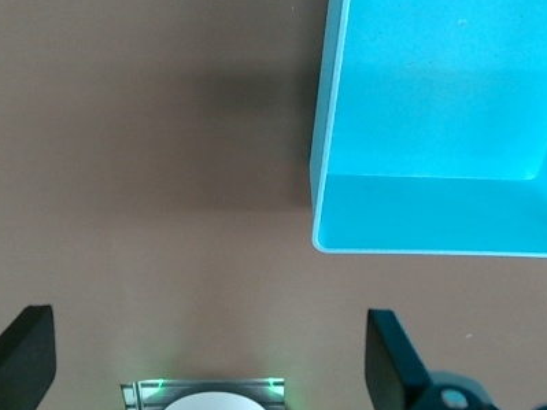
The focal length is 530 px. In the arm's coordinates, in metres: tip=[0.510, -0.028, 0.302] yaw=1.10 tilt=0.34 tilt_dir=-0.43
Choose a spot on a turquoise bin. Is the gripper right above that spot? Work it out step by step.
Turquoise bin: pixel (503, 71)
Going straight down, the gripper lands at: (227, 41)
Gap right in the picture ≈ 0.236 m
Gap up in the picture ≈ -0.030 m
Picture right, in the arm's axes = (cos(yaw), sin(yaw)) = (cos(1.10), sin(1.10)) = (0.454, 0.891)
Picture up, in the arm's axes = (-sin(yaw), cos(yaw)) = (-0.891, 0.454)
Move = gap right × picture right + gap up × picture up = 0.236 × (0.454, 0.891) + (-0.030) × (-0.891, 0.454) = (0.134, 0.197) m
Target = tip + move = (0.510, -0.028) + (0.134, 0.197) = (0.644, 0.169) m
Length of the move = √(0.134² + 0.197²) = 0.238 m
Lined up (within 0.02 m)? 0.238 ≥ 0.02, so no
